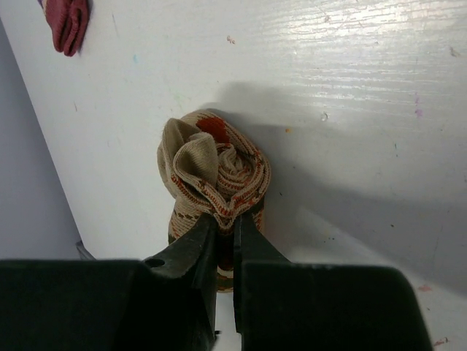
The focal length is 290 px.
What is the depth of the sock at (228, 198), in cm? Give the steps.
True size: about 4.6 cm
Endpoints: (175, 206), (264, 193)
Size in the image = sqrt((264 - 175)^2 + (206 - 193)^2) = 90 px
Distance = focal length * true size / size in the image = 290 * 4.6 / 90 = 14.8 cm
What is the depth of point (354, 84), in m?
0.114
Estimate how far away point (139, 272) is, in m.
0.035
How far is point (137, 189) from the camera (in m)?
0.302
